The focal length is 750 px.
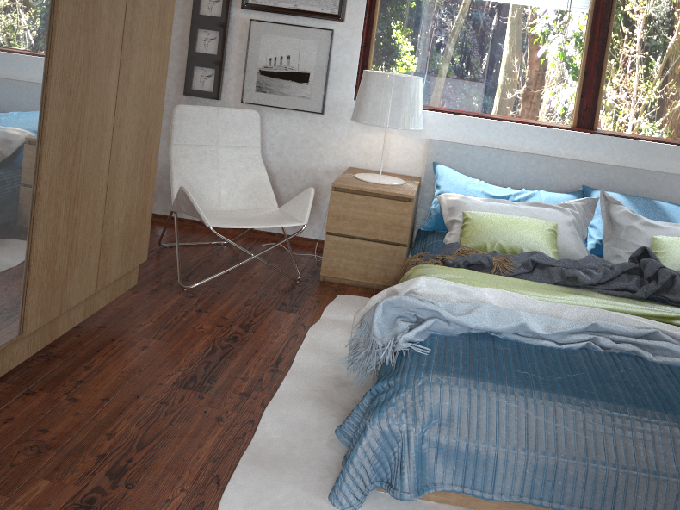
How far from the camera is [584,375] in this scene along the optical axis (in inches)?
95.2

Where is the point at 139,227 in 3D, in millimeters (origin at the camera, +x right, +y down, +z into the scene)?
(-802, -114, 3083)

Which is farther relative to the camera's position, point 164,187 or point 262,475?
point 164,187

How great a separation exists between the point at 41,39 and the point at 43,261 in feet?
2.26

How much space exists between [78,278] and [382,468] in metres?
1.21

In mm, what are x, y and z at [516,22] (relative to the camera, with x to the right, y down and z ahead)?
(1034, -1346, 4214)

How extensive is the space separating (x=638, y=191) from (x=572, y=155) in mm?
411

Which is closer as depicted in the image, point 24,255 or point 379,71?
point 24,255

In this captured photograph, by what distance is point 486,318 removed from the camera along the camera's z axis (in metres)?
2.59

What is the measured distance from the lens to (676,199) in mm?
4159

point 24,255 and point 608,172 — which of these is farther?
point 608,172

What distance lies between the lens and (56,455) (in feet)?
7.41

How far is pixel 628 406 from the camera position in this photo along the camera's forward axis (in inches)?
88.4

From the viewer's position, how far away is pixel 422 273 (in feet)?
9.81

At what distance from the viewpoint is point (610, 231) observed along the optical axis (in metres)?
3.80

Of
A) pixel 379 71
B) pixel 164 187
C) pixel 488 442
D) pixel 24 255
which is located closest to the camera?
pixel 488 442

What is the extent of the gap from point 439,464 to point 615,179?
2.58 m

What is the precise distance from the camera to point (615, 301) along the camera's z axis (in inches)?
117

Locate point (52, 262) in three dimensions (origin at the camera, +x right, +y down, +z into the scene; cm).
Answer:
(-90, 1, 246)

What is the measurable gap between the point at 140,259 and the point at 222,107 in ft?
4.00

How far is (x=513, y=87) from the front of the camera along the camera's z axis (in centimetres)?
431

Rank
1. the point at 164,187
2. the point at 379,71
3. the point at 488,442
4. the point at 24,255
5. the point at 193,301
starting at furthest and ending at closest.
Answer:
the point at 164,187
the point at 379,71
the point at 193,301
the point at 24,255
the point at 488,442

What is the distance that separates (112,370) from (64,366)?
0.52 feet
